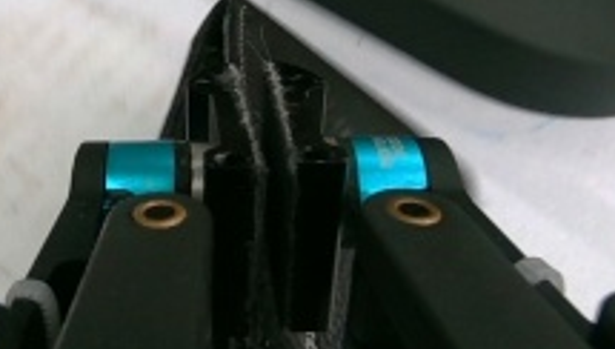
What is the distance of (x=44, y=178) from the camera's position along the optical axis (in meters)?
0.185

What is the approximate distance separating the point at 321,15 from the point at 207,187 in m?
0.170

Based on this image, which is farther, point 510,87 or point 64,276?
point 510,87

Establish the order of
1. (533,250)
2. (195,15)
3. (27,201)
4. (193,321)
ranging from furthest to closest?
(195,15), (533,250), (27,201), (193,321)

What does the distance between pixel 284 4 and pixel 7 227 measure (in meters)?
0.135

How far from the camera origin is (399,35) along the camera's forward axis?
0.237 metres

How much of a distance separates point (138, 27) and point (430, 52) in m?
0.108

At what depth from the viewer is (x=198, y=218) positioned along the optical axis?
0.244ft

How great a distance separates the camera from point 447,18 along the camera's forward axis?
222 millimetres

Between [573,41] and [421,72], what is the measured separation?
6.8cm

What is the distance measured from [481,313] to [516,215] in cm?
16.0

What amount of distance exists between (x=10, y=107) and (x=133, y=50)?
0.160ft

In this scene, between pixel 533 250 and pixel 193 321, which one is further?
pixel 533 250

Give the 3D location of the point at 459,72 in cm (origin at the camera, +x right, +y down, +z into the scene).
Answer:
(5.4, -3.7, 23.7)

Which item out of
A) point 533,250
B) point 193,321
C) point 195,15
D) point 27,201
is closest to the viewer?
point 193,321

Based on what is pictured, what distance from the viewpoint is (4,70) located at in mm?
203

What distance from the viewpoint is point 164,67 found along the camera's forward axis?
217mm

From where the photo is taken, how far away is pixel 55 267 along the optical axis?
0.248 feet

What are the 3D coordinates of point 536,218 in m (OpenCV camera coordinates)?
(0.072, 0.014, 0.217)

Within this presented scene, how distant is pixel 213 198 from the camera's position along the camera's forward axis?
8.9cm

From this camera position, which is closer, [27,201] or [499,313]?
[499,313]

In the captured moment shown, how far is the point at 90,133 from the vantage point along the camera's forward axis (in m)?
0.197

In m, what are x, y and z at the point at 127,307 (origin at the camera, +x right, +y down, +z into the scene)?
(-0.018, 0.013, 0.059)
